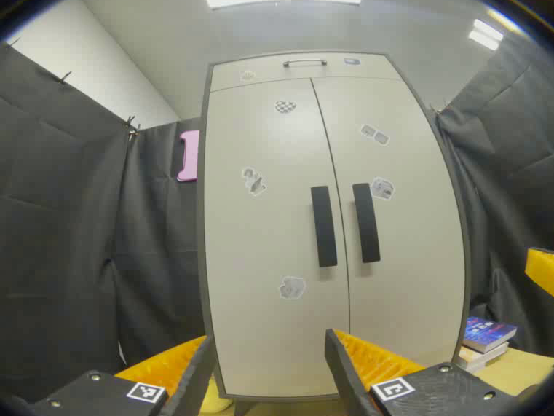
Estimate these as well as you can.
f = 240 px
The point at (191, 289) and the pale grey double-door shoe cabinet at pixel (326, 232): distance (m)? Around 0.806 m, point to point.
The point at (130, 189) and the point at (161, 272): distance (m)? Around 0.486 m, point to point.
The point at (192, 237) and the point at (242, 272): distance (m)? Around 0.669 m, point to point.
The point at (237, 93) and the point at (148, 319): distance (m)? Around 1.078 m, point to point.
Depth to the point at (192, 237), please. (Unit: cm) Looks like 98.7 cm.
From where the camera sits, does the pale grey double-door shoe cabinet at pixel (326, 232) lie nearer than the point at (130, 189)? Yes.
